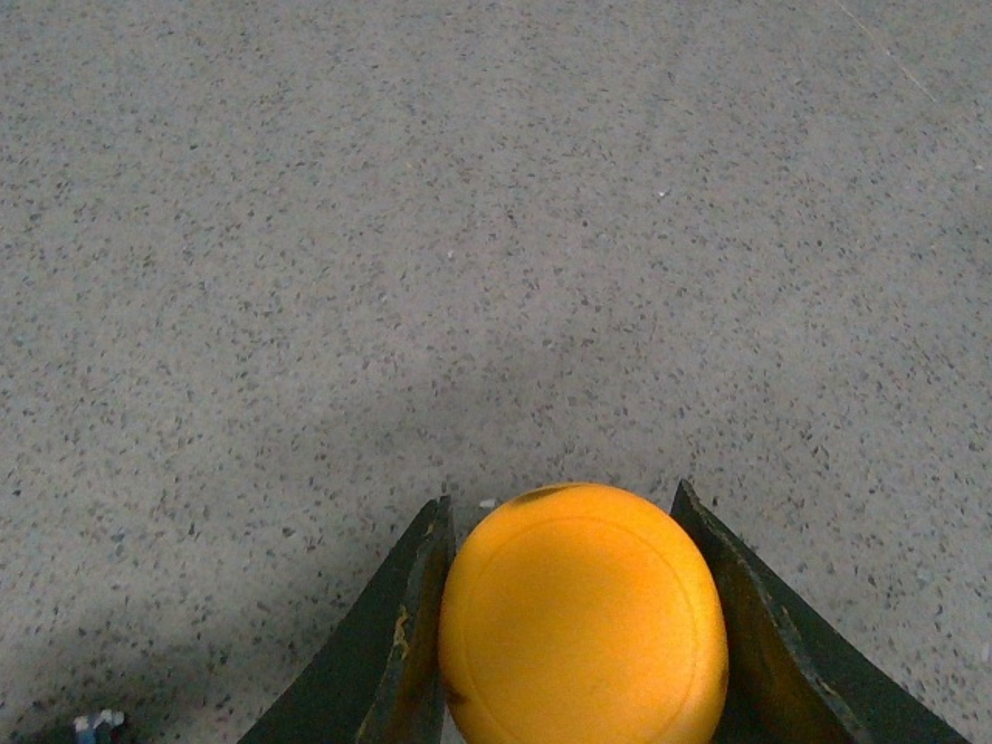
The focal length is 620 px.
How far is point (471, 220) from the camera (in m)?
0.243
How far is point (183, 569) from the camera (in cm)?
17.3
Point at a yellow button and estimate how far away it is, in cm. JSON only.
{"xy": [583, 636], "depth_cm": 7.4}
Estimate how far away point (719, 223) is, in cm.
24.2
